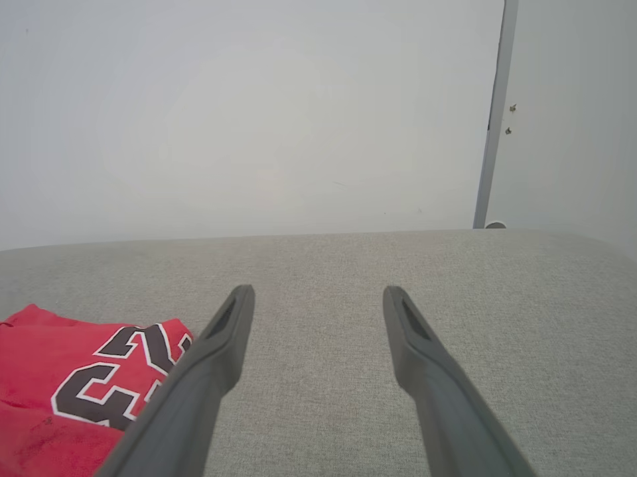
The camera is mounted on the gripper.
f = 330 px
Tell me the distance from the camera to the garment located at (23, 385). [centimeters] Roughly is fine. Reply in plain English.
About 21 centimetres from the camera.
Tell me the distance from the camera to the point at (608, 111). [centimeters] Roughly is fine. Reply in plain English.
About 53 centimetres from the camera.
Tell me the distance from the camera to the point at (316, 269). [centimeters] Roughly is fine. Reply in plain English.
About 37 centimetres from the camera.
Tell me the distance from the camera to the point at (145, 83). [centimeters] Roughly is fine. Reply in plain English.
About 58 centimetres from the camera.
Tell me the distance from the camera to the point at (561, 219). [centimeters] Roughly is fine. Reply in plain English.
About 64 centimetres from the camera.
Tell me the distance from the camera to the point at (151, 200). [centimeters] Roughly is fine. Reply in plain English.
About 69 centimetres from the camera.
Say the depth of the point at (1, 270). [centimeters] Roughly is fine. Reply in plain English.
It's roughly 48 centimetres from the lens.
Need depth of the point at (479, 60) from the camera. [centimeters] Roughly is fine. Reply in plain English.
49 centimetres.
